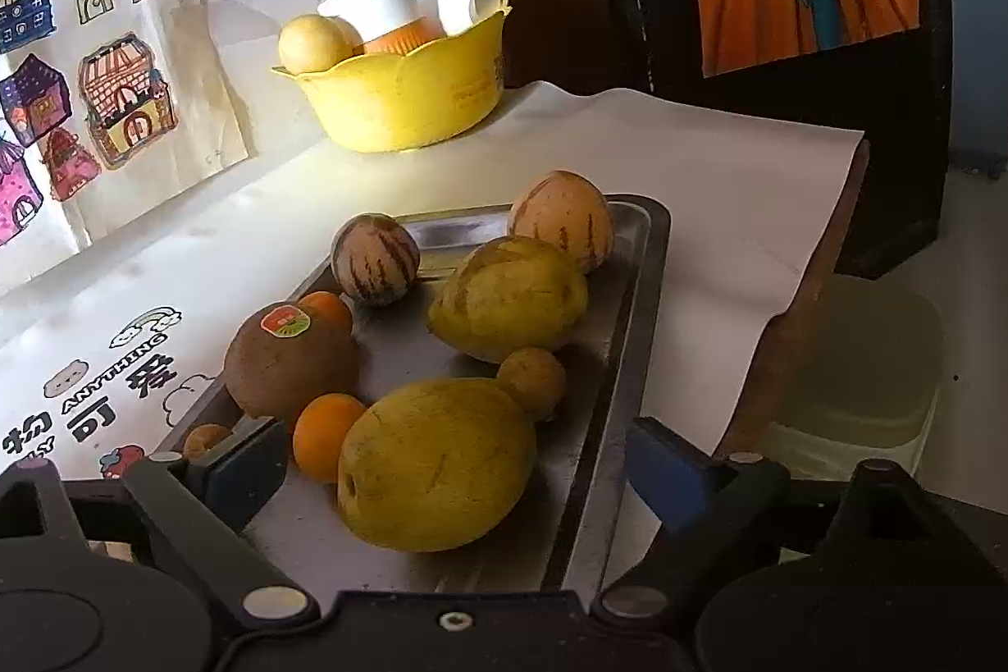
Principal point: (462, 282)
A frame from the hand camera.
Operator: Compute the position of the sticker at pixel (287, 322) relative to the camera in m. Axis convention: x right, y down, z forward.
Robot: (-0.070, 0.018, 0.249)
